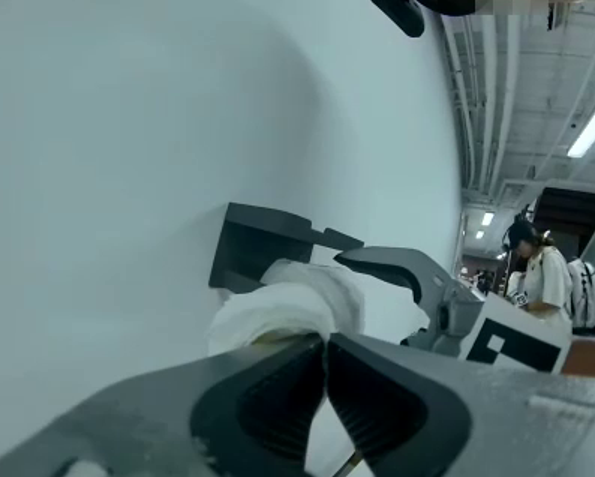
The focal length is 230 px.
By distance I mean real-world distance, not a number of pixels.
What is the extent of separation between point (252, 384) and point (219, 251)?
204 mm

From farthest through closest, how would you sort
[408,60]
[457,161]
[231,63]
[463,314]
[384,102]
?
[457,161] > [408,60] > [384,102] > [231,63] > [463,314]

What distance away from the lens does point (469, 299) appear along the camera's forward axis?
0.14 metres

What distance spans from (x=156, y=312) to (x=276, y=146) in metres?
0.24

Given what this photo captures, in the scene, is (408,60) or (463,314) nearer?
(463,314)

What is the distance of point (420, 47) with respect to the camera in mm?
681

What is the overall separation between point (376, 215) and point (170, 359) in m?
0.52

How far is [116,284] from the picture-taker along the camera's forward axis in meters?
0.18

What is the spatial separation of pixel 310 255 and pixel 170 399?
33.2 cm

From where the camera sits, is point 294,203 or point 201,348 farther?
point 294,203

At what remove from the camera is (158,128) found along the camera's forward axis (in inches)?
6.90

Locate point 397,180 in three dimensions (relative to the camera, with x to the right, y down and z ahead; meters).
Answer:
(0.310, -0.176, 0.644)

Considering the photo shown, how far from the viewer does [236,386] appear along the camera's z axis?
6.1cm

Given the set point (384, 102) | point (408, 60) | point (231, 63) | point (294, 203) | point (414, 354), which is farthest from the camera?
point (408, 60)

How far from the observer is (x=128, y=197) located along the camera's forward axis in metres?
0.17

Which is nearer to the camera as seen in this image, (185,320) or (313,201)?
(185,320)

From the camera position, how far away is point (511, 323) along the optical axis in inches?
4.04

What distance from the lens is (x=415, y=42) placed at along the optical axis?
0.64 m

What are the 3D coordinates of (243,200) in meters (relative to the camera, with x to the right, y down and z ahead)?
(-0.064, -0.045, 0.262)

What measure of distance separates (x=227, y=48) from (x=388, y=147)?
1.598 feet

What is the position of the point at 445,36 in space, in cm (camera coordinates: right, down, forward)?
(94.4, -128.4, 94.6)

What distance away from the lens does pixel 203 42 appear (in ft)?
0.58

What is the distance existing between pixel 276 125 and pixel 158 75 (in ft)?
0.49
